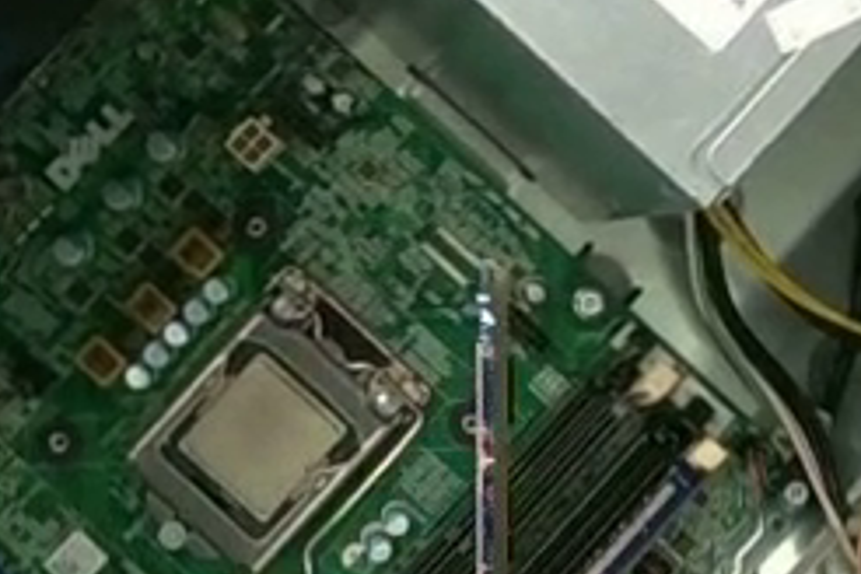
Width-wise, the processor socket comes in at 66 mm.
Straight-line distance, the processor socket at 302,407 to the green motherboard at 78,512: 64 mm.
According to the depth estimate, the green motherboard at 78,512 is 355 mm from the camera.
